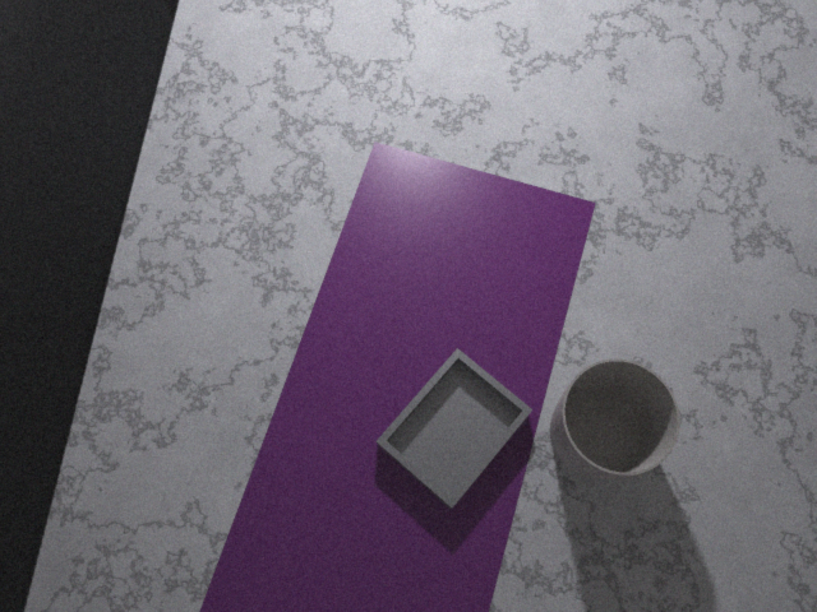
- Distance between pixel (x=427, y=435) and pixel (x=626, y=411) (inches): 8.3 inches
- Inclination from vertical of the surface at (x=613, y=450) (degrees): 90°
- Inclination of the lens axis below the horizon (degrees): 72°
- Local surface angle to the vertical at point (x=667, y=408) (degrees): 2°
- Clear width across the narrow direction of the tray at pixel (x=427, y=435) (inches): 3.4 inches
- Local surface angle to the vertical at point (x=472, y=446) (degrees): 90°
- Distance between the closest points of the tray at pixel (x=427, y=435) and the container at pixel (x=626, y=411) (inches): 0.8 inches
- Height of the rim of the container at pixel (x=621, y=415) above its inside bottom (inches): 3.8 inches
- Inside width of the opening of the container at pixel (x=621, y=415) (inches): 4.1 inches
